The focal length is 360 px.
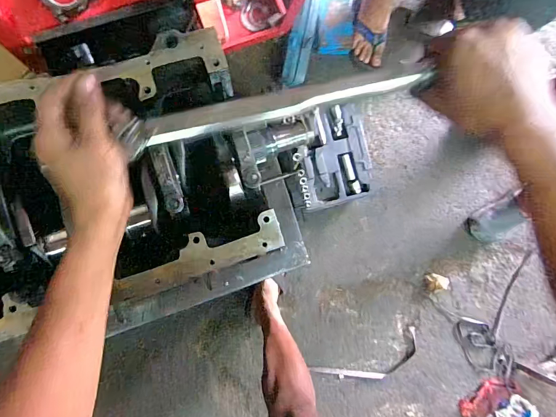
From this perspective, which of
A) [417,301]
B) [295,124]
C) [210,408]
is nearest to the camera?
[295,124]

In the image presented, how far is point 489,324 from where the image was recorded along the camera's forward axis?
4.285 feet

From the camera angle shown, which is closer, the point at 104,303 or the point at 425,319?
the point at 104,303

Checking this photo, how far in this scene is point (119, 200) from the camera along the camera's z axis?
30.3 centimetres

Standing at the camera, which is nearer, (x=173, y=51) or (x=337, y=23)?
(x=173, y=51)

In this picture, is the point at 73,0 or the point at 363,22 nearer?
the point at 73,0

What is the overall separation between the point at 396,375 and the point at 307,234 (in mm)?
569

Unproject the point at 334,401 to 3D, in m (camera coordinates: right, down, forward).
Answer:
(0.173, 0.606, 1.159)

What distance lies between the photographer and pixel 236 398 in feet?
3.604

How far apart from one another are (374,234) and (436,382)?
0.557 metres

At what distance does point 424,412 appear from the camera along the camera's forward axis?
4.089ft

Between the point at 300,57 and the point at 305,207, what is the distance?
44.0cm

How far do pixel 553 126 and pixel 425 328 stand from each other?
3.235 feet

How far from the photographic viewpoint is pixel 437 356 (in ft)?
4.145

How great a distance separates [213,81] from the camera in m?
0.432

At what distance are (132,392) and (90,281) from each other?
947 mm

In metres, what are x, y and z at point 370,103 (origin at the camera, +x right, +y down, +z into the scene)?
(0.297, -0.342, 1.185)

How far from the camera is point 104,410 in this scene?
101.2cm

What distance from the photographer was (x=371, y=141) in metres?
1.212

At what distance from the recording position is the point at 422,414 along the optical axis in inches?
49.04

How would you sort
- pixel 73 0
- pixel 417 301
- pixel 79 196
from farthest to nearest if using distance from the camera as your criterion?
pixel 417 301 > pixel 73 0 > pixel 79 196

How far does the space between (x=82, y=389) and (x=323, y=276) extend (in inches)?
36.21

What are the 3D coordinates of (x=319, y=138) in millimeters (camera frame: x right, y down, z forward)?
(120, -213, 1086)
